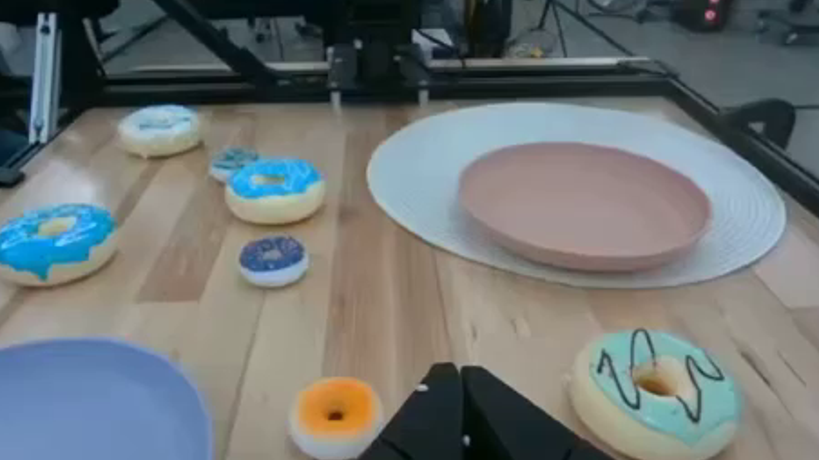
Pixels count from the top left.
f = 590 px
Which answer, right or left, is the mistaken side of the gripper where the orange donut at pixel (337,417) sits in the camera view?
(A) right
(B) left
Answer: (A) right
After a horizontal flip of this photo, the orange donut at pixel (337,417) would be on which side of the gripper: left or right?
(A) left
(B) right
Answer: (B) right
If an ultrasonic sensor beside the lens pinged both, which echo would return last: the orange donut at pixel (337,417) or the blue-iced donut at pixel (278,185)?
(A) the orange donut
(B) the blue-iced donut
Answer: (B) the blue-iced donut
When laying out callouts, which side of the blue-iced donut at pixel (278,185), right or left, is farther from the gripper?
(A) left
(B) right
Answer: (A) left
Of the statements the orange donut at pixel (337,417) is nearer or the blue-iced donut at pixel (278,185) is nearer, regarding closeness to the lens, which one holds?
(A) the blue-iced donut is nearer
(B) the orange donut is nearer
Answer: (B) the orange donut is nearer
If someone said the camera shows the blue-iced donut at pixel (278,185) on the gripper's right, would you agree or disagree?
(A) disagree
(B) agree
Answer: (A) disagree
